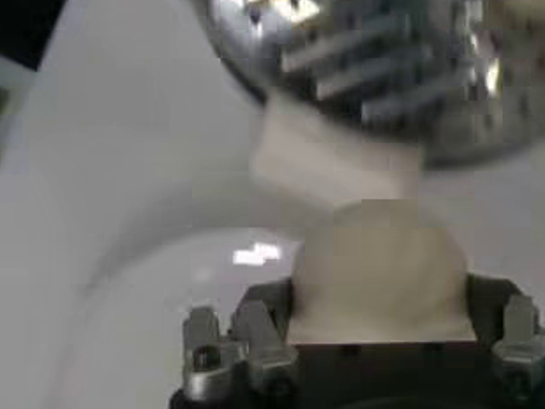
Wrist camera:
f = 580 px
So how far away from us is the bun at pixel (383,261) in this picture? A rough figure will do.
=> roughly 230 mm
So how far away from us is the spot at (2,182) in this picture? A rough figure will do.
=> roughly 525 mm
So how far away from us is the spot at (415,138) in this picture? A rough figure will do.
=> roughly 340 mm
